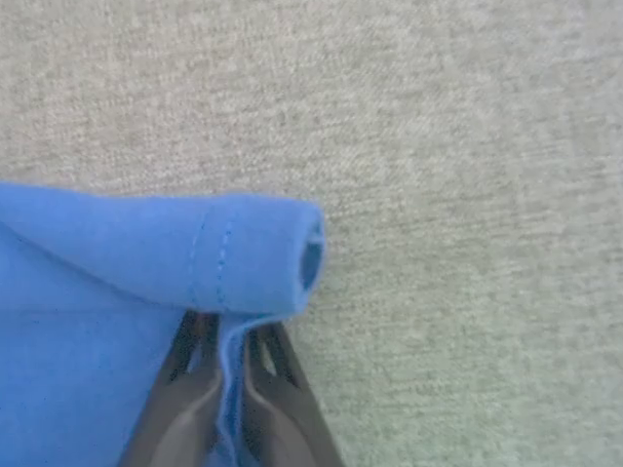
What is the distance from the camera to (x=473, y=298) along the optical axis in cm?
9.7

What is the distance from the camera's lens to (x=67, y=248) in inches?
3.28

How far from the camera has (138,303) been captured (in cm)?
8.9

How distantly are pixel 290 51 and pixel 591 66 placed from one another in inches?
2.15

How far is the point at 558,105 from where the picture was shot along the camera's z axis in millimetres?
103

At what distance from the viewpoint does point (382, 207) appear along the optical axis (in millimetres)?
98

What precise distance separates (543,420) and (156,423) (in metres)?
0.067

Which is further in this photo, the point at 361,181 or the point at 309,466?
the point at 361,181

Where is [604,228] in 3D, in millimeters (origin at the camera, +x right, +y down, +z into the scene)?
(51, -1, 100)

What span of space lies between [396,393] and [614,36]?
0.252ft

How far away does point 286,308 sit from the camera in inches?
3.07

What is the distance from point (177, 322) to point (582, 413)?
0.072m

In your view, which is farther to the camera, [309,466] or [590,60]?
[590,60]

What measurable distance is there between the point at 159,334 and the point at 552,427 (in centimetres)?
7.0

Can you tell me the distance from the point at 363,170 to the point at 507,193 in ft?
0.084

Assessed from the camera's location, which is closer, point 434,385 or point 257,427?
point 257,427

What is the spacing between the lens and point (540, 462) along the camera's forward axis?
0.309 ft

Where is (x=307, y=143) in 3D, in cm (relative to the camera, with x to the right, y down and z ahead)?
(-0.1, -1.7, 9.8)

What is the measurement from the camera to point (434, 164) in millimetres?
99

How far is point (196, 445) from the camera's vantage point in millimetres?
67

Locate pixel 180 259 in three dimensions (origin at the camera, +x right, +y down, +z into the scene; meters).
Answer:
(-0.021, 0.004, 0.078)
